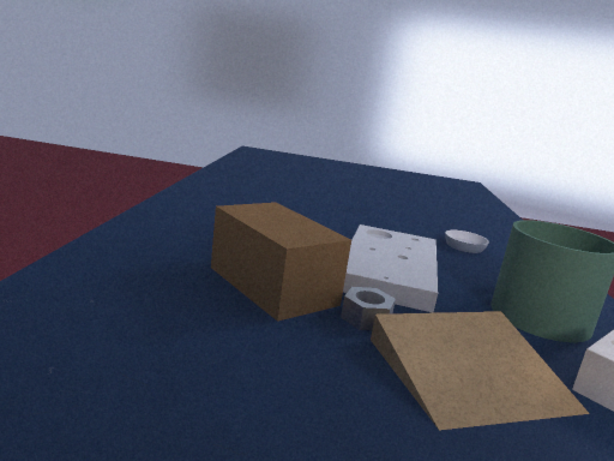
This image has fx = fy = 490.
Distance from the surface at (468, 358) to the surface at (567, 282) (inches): 4.9 inches
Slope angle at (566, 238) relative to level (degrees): 90°
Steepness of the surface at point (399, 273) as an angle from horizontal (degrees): 0°
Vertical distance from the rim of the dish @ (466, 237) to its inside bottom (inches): 0.4 inches
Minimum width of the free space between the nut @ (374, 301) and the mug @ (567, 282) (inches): 4.4 inches
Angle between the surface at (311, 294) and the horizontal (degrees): 90°
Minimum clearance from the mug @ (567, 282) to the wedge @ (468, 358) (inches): 1.3 inches
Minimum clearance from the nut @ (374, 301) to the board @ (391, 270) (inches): 0.8 inches
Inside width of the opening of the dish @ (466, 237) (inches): 2.1 inches
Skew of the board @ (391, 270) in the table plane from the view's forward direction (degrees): 11°
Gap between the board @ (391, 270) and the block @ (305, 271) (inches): 0.6 inches
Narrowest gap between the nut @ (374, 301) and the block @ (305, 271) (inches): 0.3 inches
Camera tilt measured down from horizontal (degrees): 18°
